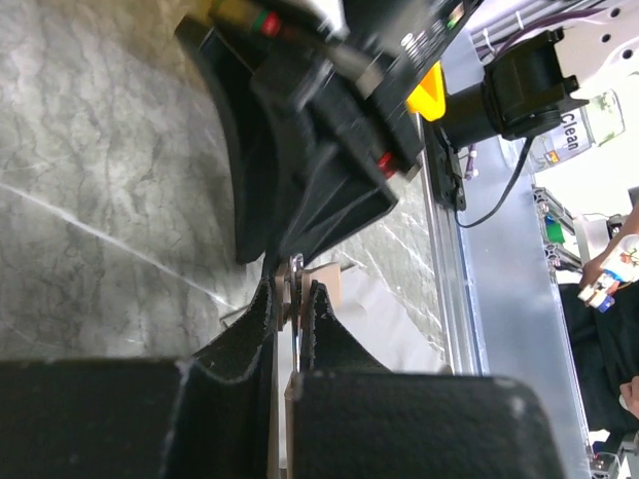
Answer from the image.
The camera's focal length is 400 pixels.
Prompt: In terms of distance to the camera, which is greater: the spot at pixel [617, 310] or the spot at pixel [114, 288]?
A) the spot at pixel [617, 310]
B) the spot at pixel [114, 288]
Response: A

Prompt: How far off is the spot at pixel [587, 456] from whoever took this picture?
A) 46.9 cm
B) 71.0 cm
Response: B

Prompt: Is it the case that the spot at pixel [527, 298] is closer to the camera than the spot at pixel [387, 110]?
A) Yes
B) No
Response: B

Prompt: What depth would a depth sensor at the camera report for the spot at pixel [592, 314]?
A) 156.5 cm
B) 99.8 cm
Response: B

Prompt: Based on this photo, what's the distance between the spot at pixel [587, 456] and the spot at pixel [114, 288]?
A) 40.1 cm
B) 86.2 cm
Response: B

Prompt: What distance separates the spot at pixel [500, 234] from the camera?
A) 17.1 cm
B) 60.1 cm
C) 112.8 cm
D) 32.0 cm
Response: B

